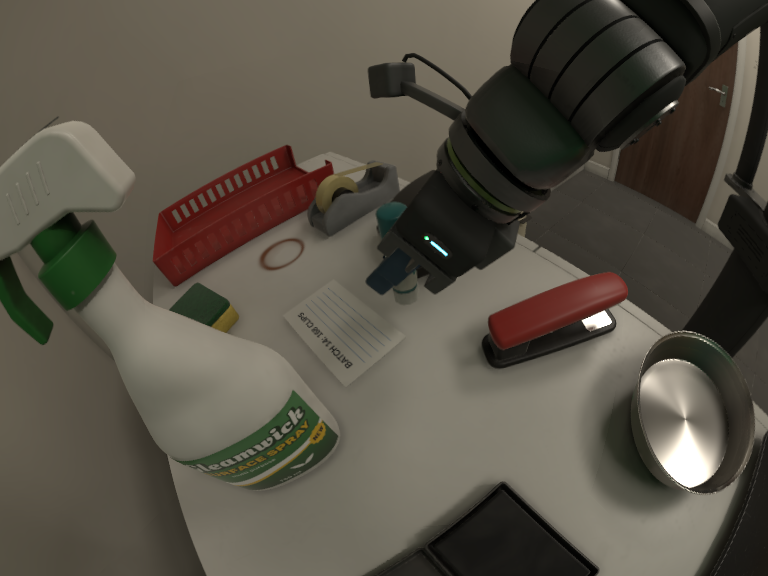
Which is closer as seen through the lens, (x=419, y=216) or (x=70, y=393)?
(x=419, y=216)

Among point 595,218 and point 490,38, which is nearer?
point 490,38

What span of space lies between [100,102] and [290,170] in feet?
1.845

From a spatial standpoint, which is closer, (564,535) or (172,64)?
(564,535)

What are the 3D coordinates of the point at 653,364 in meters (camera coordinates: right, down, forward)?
(0.250, 0.071, 0.199)

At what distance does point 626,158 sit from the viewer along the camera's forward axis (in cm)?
169.2

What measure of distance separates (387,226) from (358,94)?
0.835 metres

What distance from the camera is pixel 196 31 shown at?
0.463 meters

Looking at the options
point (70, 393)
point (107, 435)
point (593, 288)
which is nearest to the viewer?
point (593, 288)

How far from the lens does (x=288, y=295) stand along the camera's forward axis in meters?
0.366

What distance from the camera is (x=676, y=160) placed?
132.1 cm

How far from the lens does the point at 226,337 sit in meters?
0.141

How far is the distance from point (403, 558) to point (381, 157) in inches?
42.45

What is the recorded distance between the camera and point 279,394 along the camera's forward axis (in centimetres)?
15.1

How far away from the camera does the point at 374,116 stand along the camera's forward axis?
0.906m

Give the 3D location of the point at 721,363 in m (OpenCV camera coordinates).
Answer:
(0.320, 0.072, 0.154)

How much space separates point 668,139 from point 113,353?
8.765 feet

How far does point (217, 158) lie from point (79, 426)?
2.652ft

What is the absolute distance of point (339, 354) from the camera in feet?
0.951

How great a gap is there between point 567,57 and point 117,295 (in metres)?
0.200

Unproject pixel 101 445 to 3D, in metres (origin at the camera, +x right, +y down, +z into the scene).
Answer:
(-0.734, 0.409, 0.471)

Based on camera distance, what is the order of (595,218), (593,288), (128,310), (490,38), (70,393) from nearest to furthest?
(128,310) → (593,288) → (70,393) → (490,38) → (595,218)

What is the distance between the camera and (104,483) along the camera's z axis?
0.397m
